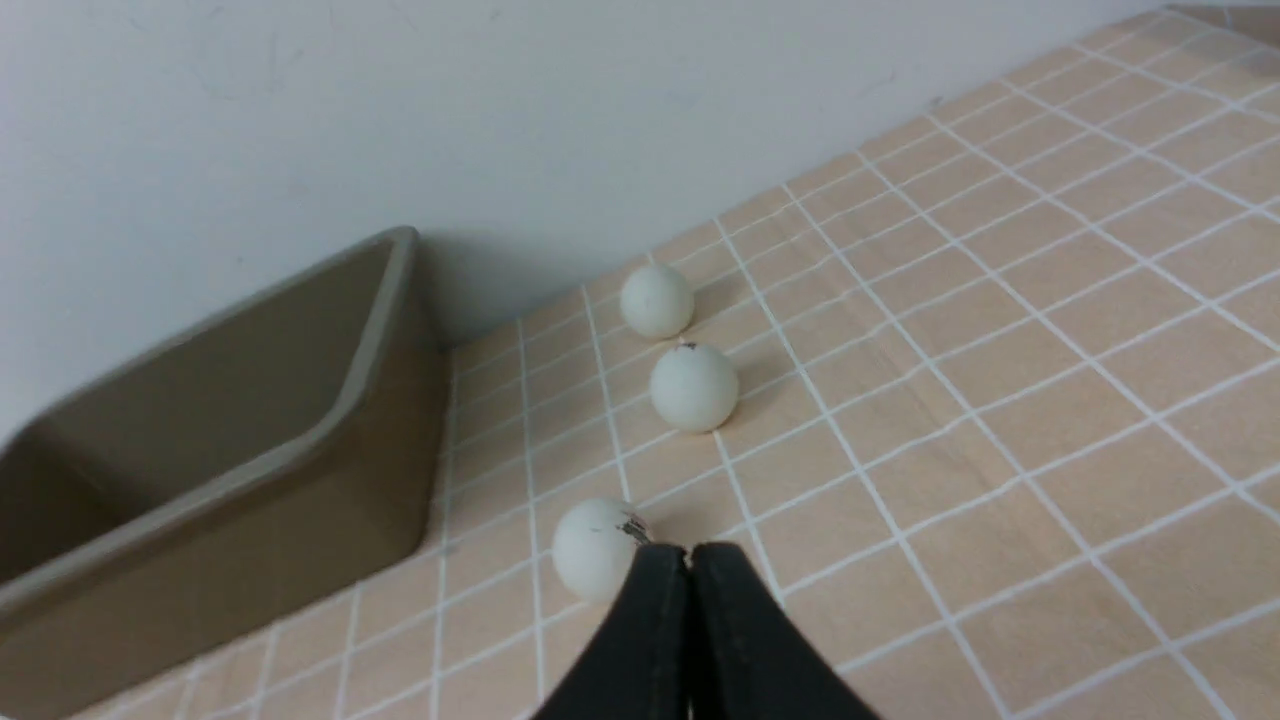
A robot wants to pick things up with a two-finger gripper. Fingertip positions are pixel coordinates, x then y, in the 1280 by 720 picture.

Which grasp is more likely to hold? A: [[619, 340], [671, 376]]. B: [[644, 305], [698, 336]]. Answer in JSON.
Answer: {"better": "B", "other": "slips"}

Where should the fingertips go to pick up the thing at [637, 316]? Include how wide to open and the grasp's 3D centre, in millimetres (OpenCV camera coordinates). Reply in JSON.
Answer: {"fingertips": [[607, 360], [708, 275]], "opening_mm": 77, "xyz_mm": [0, -32, 495]}

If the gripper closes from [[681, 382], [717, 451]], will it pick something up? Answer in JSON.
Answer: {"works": true}

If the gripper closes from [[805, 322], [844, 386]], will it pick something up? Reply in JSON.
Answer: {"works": false, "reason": "misses"}

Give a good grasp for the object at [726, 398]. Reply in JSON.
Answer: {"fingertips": [[622, 438], [791, 364]]}

